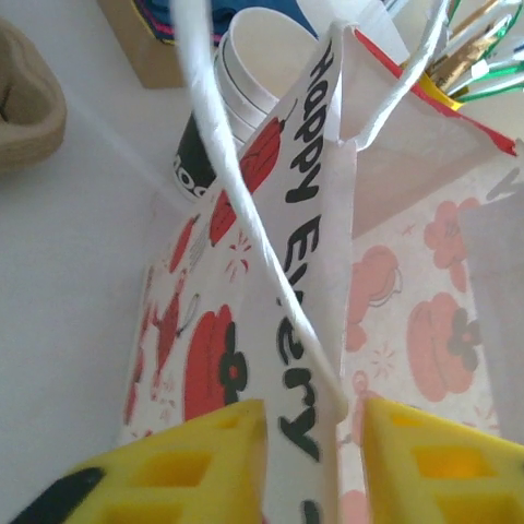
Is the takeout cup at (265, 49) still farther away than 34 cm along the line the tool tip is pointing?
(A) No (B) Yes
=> A
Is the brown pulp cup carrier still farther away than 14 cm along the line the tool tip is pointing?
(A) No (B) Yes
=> B
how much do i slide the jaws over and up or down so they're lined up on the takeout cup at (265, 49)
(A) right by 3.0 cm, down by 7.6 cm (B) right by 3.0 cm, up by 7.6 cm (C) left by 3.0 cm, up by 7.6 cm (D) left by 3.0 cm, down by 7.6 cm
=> C
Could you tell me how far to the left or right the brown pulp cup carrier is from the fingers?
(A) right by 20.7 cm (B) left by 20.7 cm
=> B
